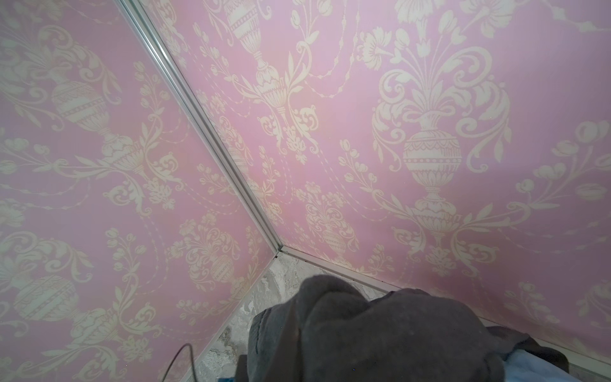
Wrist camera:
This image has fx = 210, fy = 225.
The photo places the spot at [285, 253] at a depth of 85.6cm.
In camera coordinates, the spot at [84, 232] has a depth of 48.7cm.
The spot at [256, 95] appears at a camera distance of 47.5cm.
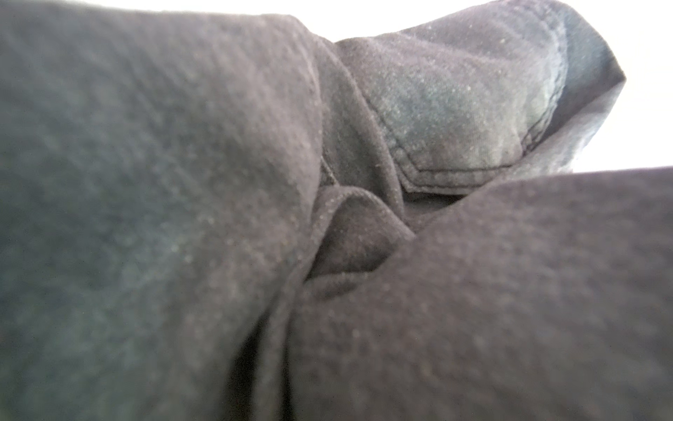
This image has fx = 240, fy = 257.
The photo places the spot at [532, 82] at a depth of 9.5cm.
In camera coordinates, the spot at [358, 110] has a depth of 8.0cm.
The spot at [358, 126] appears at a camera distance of 8.1cm.
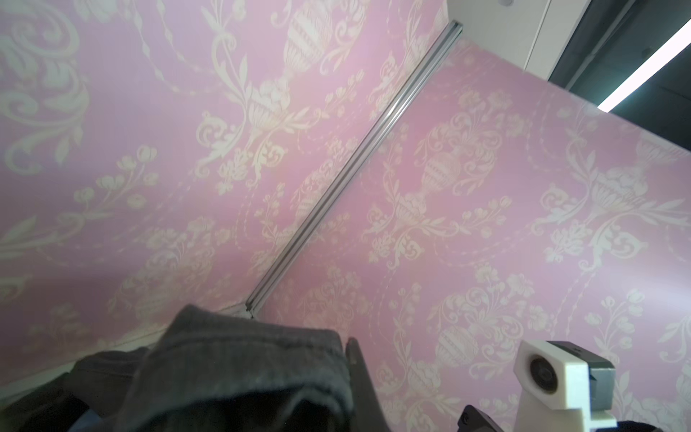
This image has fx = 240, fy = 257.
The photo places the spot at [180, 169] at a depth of 36.2cm.
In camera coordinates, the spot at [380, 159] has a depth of 67.3cm.
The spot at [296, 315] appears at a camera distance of 76.8cm.
